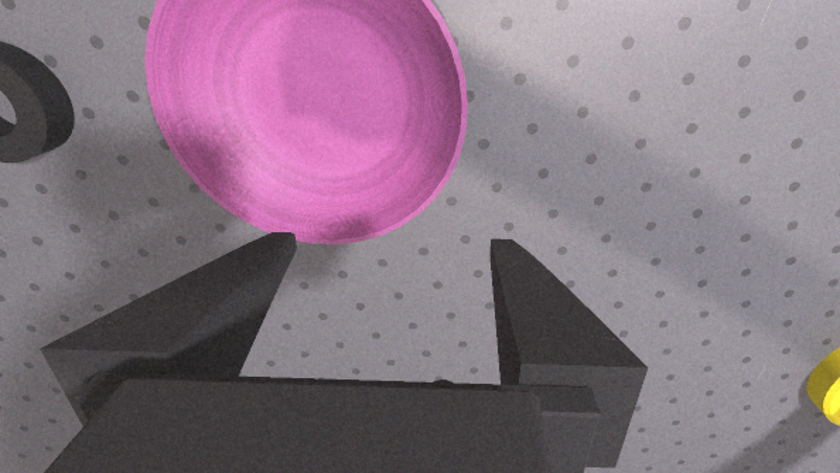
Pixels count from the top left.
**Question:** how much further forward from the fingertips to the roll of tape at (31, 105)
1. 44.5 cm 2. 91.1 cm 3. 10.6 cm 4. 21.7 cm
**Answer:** 3. 10.6 cm

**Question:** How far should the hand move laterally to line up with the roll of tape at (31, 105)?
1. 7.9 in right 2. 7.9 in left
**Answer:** 2. 7.9 in left

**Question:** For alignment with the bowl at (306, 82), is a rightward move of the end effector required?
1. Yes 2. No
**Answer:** 2. No

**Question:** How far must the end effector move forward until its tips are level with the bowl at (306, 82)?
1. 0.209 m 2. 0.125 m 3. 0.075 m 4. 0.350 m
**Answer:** 2. 0.125 m

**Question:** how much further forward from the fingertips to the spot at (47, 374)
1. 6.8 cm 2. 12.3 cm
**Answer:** 2. 12.3 cm

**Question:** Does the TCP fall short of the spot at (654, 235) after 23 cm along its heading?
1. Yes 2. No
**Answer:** 2. No

